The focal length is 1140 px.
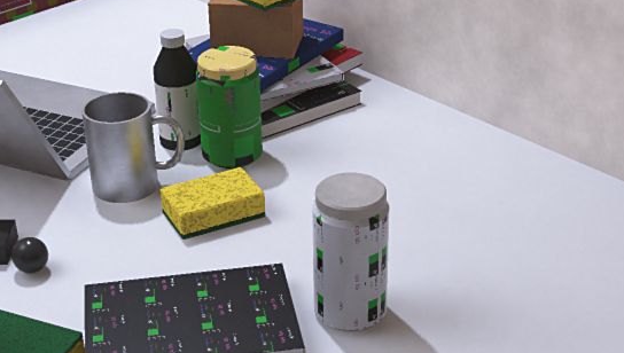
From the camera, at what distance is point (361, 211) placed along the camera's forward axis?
1072mm

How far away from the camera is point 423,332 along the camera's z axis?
1144mm

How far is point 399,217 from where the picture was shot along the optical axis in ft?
4.354

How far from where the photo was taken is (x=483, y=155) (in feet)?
4.749

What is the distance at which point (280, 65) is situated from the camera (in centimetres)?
152.0

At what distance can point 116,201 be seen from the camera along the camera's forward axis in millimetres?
1361

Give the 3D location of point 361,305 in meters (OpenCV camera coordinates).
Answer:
(0.049, 0.127, 1.126)

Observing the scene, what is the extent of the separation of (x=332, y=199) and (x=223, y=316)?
16.6 cm

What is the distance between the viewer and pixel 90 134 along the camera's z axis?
132.7 centimetres

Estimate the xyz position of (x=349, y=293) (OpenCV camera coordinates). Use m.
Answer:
(0.036, 0.115, 1.117)

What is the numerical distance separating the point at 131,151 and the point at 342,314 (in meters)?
0.355

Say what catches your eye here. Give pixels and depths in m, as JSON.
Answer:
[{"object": "jar", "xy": [350, 251], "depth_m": 1.091}]

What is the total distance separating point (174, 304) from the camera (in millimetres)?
1150
